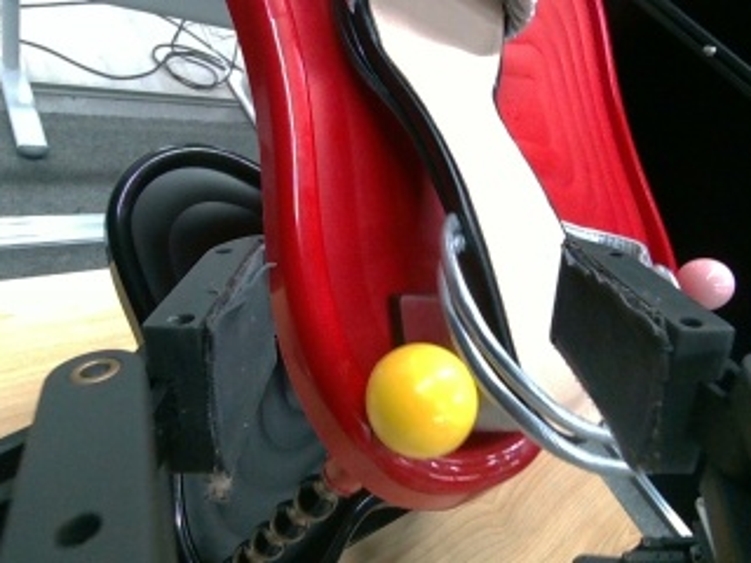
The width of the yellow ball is 3.0 centimetres.
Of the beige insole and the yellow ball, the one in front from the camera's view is the yellow ball.
